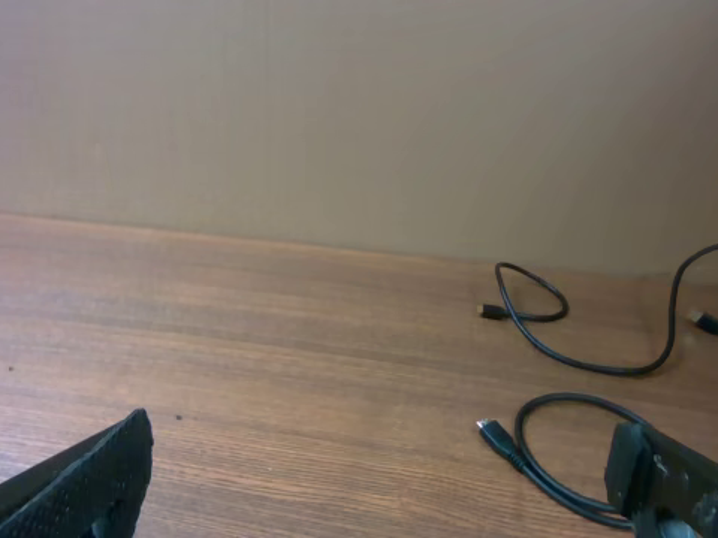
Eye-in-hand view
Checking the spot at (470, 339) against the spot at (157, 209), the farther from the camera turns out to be the spot at (157, 209).
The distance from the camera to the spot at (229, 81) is 22.9 inches.
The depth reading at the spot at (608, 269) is 23.5 inches.
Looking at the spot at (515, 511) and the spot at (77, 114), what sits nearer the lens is the spot at (515, 511).
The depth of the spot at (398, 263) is 23.9 inches.
